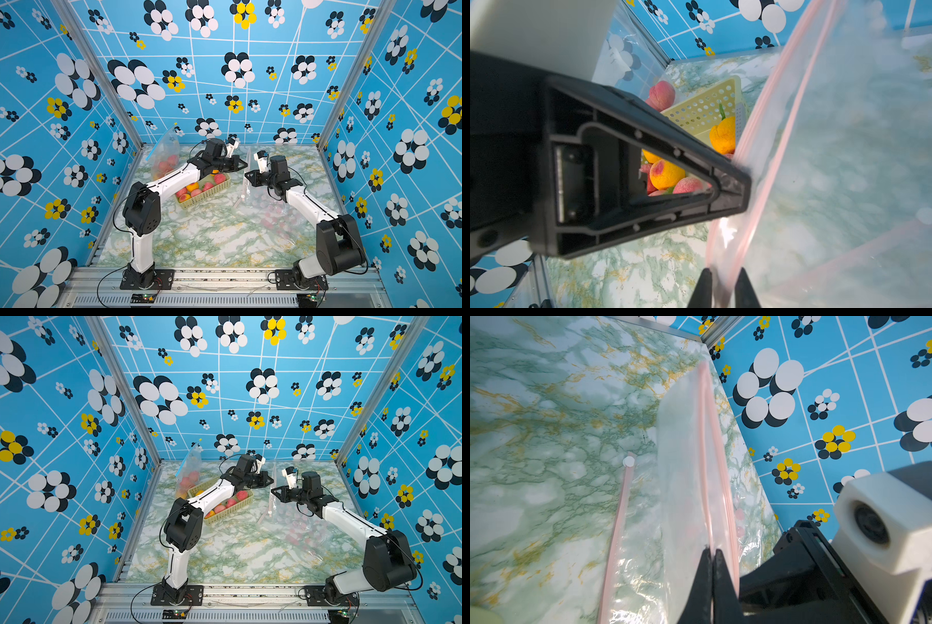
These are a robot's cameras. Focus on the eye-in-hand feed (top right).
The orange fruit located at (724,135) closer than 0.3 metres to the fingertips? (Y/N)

Y

